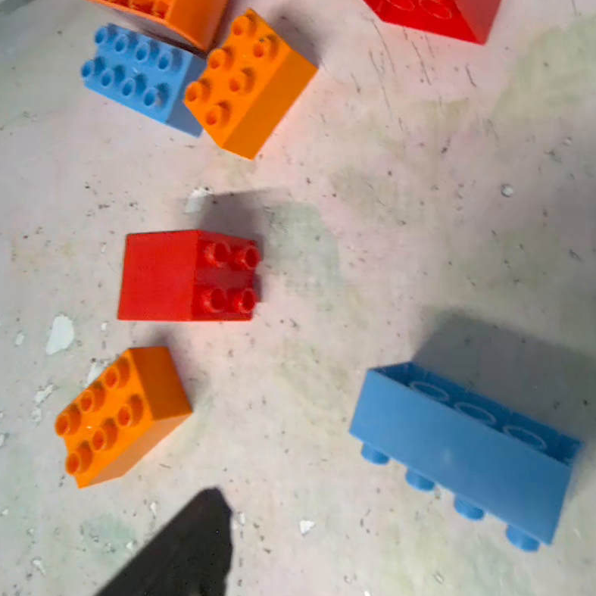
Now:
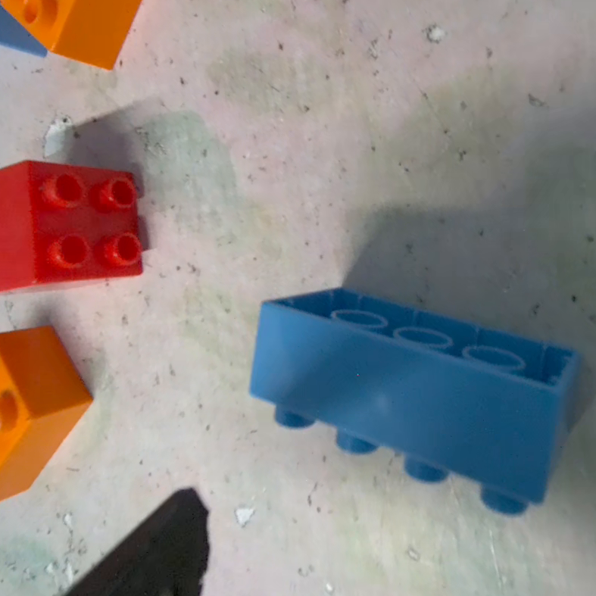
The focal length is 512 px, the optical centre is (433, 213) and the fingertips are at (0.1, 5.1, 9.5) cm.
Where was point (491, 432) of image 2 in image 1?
[518, 490]
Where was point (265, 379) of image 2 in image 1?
[362, 423]
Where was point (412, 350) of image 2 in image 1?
[469, 421]
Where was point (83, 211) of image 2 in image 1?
[225, 270]
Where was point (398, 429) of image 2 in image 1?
[455, 476]
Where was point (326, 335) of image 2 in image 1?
[409, 399]
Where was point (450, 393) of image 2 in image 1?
[493, 457]
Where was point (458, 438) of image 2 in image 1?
[496, 490]
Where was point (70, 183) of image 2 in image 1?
[222, 248]
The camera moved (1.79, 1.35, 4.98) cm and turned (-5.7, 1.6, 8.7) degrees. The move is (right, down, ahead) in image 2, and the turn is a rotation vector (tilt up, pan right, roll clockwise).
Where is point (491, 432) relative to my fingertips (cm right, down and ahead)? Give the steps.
In image 1: (518, 490)
Lens distortion: small
With the camera's turn undone = (518, 490) rotated by (5.7, -1.6, -8.7) degrees = (535, 412)
Shift in x = 535 - 491 = 44 px
Pixels from centre = 535 - 433 = 102 px
Depth = (focal length · move right - pixels from centre · move ahead) / shift = (512 · 1.79 - 102 · 4.98) / 44 = (916.48 - 507.96) / 44 = 408.52 / 44 = 9.3 cm
Right of the camera ≈ 1.0 cm
Down from the camera ≈ 3.7 cm
From the fingertips = (right, down, depth) - fingertips = (1.0, 3.7, 9.3) - (0.1, 5.1, 9.5) = (0.9, -1.4, -0.2) cm
If I closed now, would that point be between the fingertips? maybe
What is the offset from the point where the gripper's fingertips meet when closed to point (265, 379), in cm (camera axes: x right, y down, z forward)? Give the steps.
In image 1: (362, 423)
Lens distortion: small
With the camera's turn undone = (362, 423) rotated by (5.7, -1.6, -8.7) degrees = (378, 375)
Shift in x = 378 - 265 = 113 px
Pixels from centre = 378 - 433 = -55 px
Depth = (focal length · move right - pixels from centre · move ahead) / shift = (512 · 1.79 - (-55) · 4.98) / 113 = (916.48 - (-273.9)) / 113 = 1190.38 / 113 = 10.5 cm
Right of the camera ≈ -3.5 cm
Down from the camera ≈ 3.2 cm
From the fingertips = (right, down, depth) - fingertips = (-3.5, 3.2, 10.5) - (0.1, 5.1, 9.5) = (-3.6, -1.9, 1.0) cm
If I closed now, would that point be between the fingertips? no
